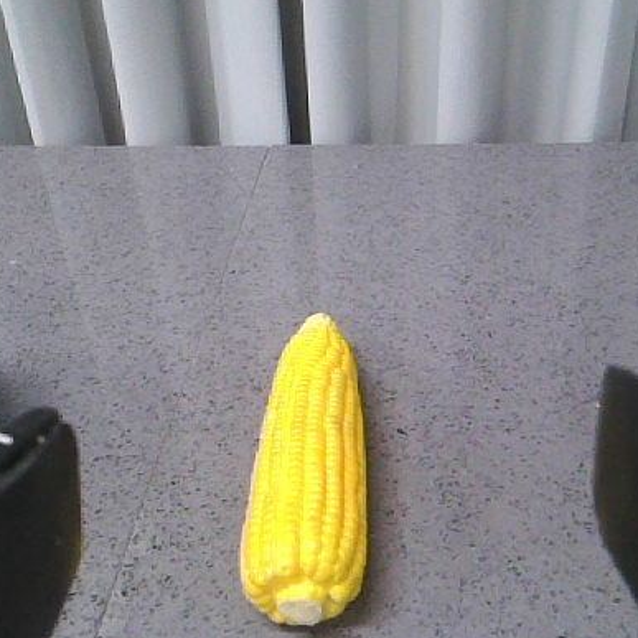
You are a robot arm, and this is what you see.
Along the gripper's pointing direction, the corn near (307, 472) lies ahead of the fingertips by 0.186 meters.
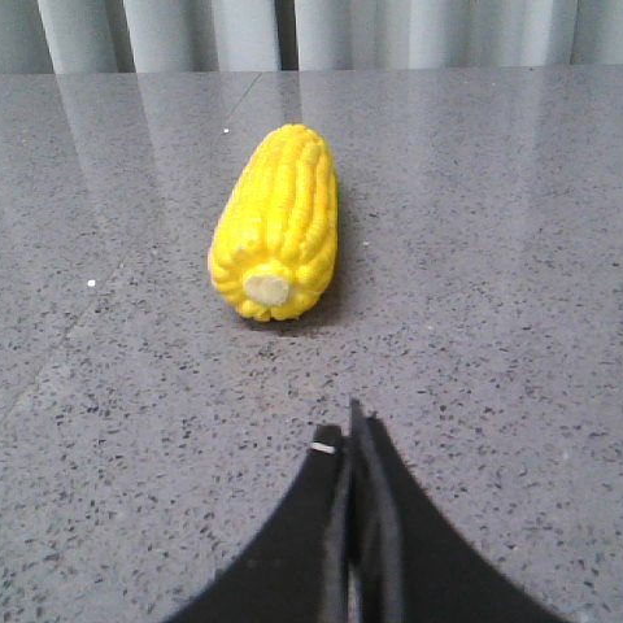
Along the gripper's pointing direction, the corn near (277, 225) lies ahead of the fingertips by 0.139 meters.
